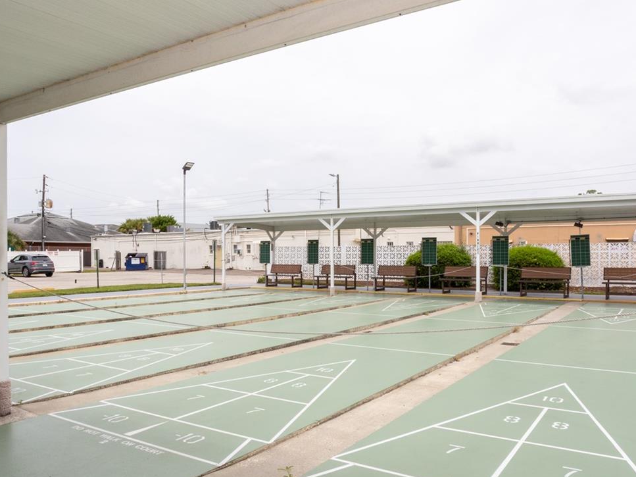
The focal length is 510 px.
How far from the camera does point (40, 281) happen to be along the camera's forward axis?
28519mm

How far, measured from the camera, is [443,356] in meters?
8.31

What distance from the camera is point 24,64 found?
4391 mm

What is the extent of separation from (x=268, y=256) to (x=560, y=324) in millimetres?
14411

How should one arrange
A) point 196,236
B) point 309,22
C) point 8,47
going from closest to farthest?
point 309,22 → point 8,47 → point 196,236

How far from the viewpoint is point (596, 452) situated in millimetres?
4228

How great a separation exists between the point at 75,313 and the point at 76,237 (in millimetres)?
48335

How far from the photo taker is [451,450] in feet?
14.0

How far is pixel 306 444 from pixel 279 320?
891 cm

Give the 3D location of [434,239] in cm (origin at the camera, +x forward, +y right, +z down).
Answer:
(2057, 468, 13)

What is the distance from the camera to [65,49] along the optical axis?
4.09 metres

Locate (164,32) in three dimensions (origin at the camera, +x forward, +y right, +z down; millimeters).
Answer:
(3807, -1126, -1491)

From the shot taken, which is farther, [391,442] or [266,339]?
[266,339]

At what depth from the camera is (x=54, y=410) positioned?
5438 millimetres

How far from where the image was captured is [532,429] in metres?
4.81

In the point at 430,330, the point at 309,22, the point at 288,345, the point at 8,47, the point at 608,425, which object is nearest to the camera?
the point at 309,22

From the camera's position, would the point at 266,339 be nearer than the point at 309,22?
No

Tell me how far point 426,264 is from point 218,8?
17.9m

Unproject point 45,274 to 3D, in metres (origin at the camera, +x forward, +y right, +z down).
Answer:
(32.85, -18.03, 2.48)

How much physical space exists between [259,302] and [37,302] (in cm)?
736

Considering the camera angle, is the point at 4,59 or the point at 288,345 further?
the point at 288,345

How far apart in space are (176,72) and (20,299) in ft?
54.9

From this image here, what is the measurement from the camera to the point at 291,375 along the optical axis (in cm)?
704
